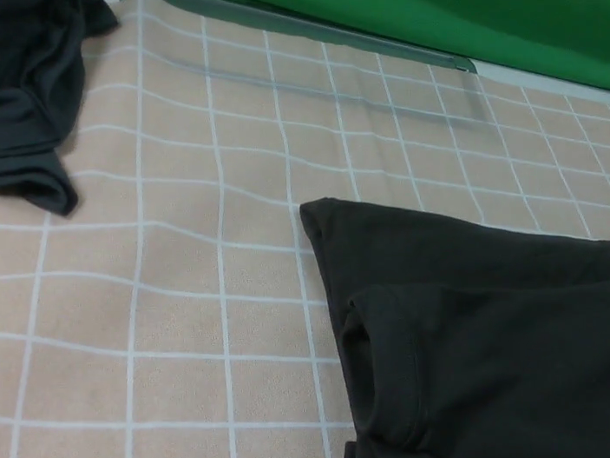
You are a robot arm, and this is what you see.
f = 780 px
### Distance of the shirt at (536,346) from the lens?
Depth: 42.9 cm.

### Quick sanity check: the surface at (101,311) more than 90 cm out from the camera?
No

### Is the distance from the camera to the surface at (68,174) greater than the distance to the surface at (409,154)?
No

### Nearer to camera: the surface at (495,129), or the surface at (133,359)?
The surface at (133,359) is closer to the camera.

